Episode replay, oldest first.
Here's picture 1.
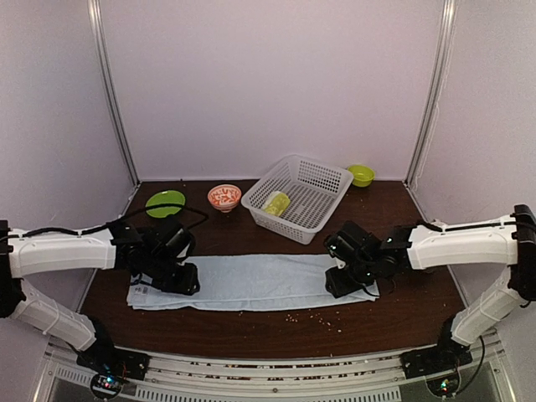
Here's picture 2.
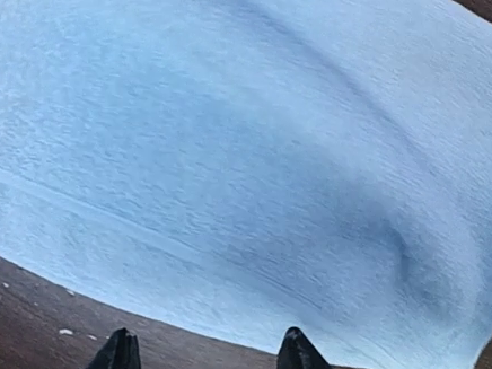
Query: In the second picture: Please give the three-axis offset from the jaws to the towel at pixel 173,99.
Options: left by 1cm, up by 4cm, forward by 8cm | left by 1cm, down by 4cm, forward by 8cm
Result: left by 1cm, up by 4cm, forward by 8cm
